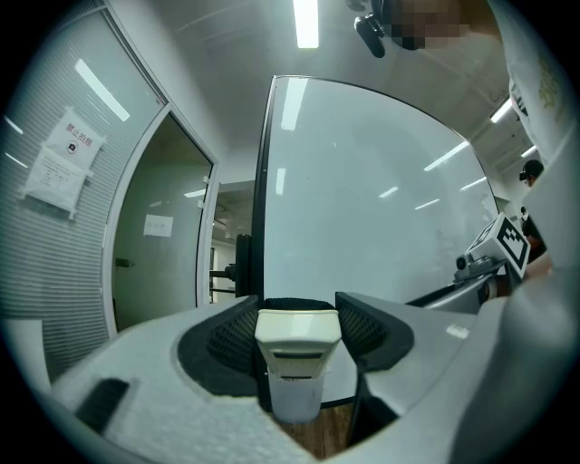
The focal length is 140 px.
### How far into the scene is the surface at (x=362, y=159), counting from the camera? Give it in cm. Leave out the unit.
24.3

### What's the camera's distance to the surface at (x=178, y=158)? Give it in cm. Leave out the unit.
99.2

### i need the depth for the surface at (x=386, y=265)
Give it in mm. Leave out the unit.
201

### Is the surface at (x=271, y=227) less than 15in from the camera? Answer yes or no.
Yes.

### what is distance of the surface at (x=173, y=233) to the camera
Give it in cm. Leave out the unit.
103.6

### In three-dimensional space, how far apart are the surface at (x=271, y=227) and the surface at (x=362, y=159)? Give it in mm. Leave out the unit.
230

